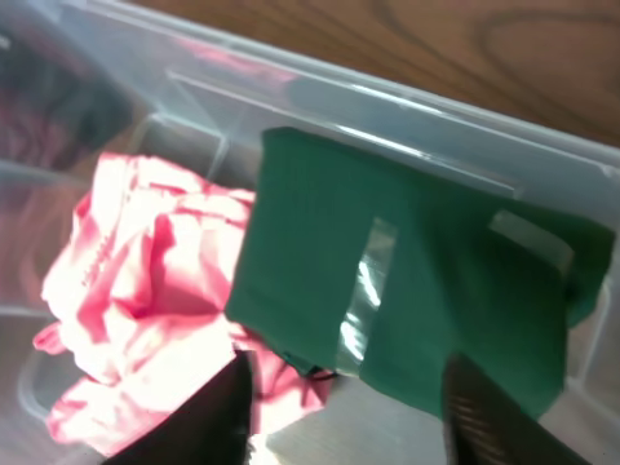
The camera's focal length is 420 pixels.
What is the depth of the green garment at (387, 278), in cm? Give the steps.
Physical size ~ 15.6 cm
Opposite edges: (246, 235), (566, 334)
Size in pixels = sqrt((566 - 246)**2 + (334 - 235)**2) = 335 px
Depth = focal length * physical size / size in pixels = 420 * 15.6 / 335 = 19.6 cm
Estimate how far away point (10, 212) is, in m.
0.239
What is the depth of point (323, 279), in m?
0.206
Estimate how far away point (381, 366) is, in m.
0.194
